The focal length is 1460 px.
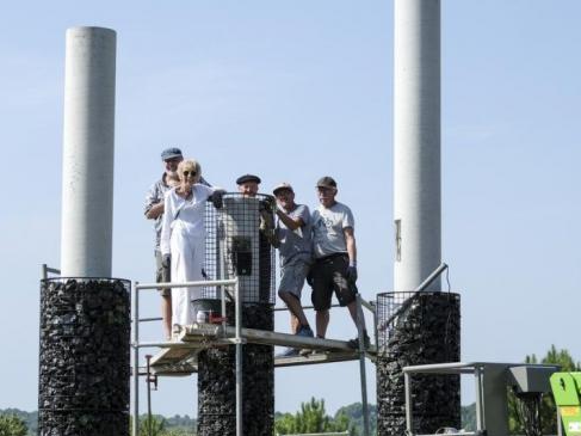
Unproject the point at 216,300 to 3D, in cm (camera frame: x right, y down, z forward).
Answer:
(-82, 91, 1615)

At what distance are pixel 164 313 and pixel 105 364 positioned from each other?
3.16 feet

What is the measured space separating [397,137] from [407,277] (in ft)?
5.51

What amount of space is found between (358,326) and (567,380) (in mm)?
4965

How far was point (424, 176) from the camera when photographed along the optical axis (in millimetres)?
17438

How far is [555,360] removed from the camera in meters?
56.0

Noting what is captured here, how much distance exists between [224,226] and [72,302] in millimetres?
1921

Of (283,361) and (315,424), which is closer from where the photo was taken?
(283,361)

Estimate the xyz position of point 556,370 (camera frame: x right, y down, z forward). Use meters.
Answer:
(2.43, 1.39, 13.42)

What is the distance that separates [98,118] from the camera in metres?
16.7

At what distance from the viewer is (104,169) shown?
16681mm

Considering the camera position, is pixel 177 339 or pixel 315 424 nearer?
pixel 177 339

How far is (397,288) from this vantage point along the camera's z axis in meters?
17.4

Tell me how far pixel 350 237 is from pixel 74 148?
11.1 ft

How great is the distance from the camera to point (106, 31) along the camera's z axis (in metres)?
16.9

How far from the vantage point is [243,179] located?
16.8 meters

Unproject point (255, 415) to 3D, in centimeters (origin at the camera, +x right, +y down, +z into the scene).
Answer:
(-39, 224, 1660)

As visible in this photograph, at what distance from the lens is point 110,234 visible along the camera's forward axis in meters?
16.7

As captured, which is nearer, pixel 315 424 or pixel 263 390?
pixel 263 390

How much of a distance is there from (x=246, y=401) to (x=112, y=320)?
1.78 metres

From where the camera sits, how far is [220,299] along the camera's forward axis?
16195mm
